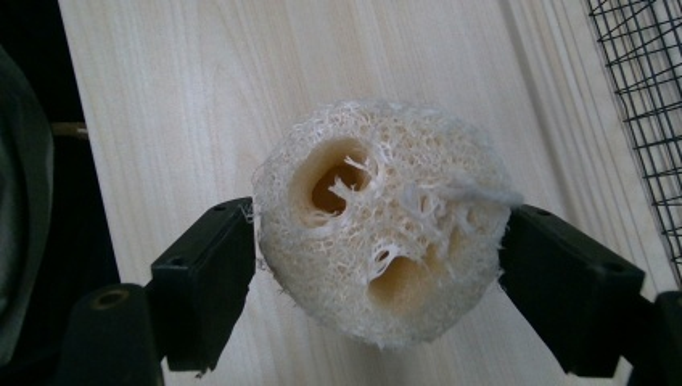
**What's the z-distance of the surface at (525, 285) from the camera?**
Depth: 82 mm.

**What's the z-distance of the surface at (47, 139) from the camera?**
Depth: 258 mm.

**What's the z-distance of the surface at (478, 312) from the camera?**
Depth: 156 mm.

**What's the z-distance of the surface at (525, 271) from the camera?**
Depth: 81 mm.

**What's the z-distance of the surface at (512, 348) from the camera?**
Depth: 155 mm.

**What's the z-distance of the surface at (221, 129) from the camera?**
Depth: 166 mm.

